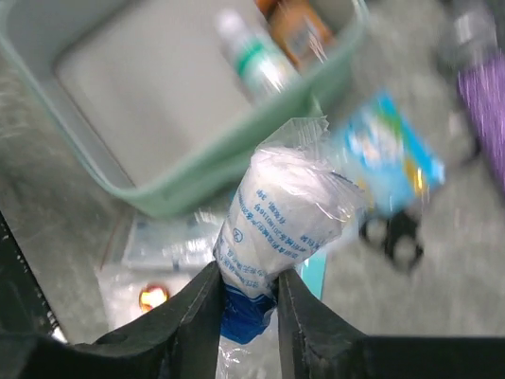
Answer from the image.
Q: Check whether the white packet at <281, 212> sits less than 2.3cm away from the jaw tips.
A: No.
